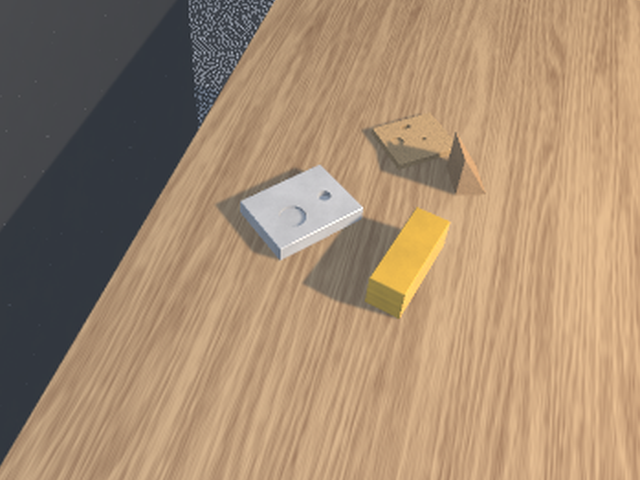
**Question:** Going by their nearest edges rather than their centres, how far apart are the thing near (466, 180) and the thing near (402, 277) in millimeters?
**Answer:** 79

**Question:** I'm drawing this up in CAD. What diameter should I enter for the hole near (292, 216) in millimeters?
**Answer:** 31

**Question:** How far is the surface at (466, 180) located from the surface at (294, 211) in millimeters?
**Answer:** 203

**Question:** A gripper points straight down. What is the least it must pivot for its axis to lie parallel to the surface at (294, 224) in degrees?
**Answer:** 82

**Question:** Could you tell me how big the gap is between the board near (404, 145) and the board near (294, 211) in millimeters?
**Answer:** 86

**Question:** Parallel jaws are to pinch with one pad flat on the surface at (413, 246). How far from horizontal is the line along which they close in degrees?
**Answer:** 90

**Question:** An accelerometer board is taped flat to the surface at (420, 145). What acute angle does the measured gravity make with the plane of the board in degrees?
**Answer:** 89

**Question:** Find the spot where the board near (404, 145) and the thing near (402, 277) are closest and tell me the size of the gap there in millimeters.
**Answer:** 98

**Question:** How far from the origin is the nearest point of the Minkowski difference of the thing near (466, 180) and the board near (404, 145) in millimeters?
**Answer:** 16

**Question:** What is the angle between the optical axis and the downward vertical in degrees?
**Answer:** 40

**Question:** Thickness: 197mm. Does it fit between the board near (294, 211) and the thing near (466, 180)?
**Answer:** Nope.

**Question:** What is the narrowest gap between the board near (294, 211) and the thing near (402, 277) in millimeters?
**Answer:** 55

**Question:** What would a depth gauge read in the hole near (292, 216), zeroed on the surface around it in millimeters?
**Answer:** 4

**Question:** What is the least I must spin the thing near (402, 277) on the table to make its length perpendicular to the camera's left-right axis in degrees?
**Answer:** 25

